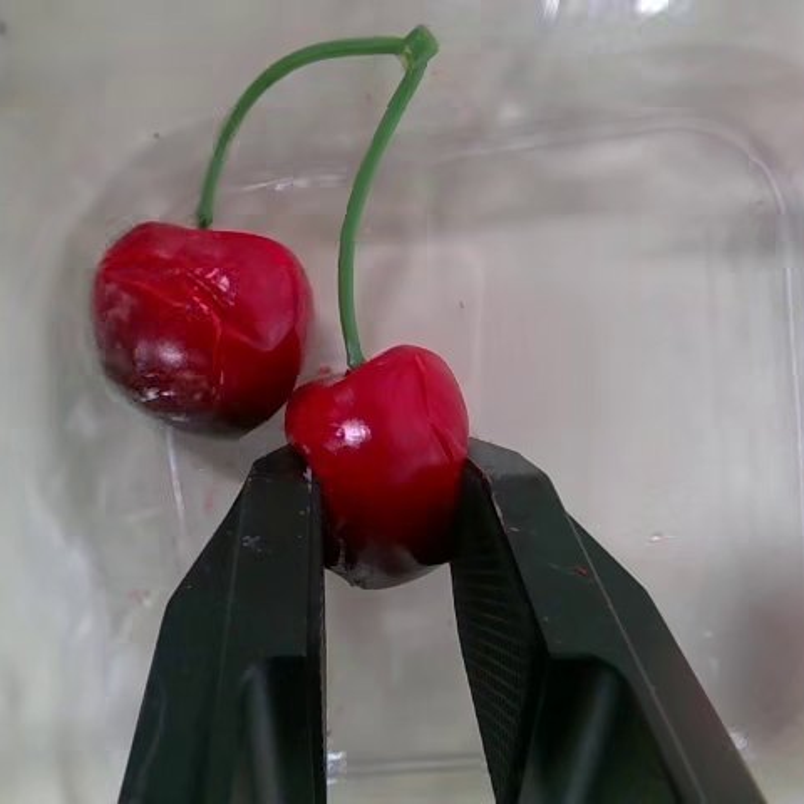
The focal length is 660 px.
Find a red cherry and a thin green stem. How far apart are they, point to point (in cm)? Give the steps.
Red cherry: pixel (203, 310), depth ≈ 8.1 cm
Thin green stem: pixel (377, 46), depth ≈ 9.4 cm
Offset across the image ≈ 4.6 cm
Depth offset = 9.4 − 8.1 = 1.3 cm
Total distance = √(offset across the image² + depth offset²) = √(4.6² + 1.3²) = 4.8 cm
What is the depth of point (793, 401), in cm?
9.5
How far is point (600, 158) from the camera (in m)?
0.094
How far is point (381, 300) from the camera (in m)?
0.098
